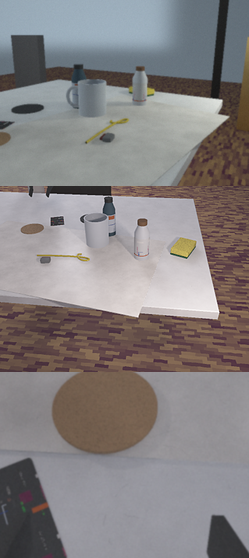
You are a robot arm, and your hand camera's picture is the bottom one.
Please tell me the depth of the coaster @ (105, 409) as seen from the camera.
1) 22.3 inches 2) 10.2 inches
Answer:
2) 10.2 inches
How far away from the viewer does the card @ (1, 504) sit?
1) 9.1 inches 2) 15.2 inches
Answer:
1) 9.1 inches
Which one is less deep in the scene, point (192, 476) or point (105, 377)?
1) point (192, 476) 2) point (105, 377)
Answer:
1) point (192, 476)
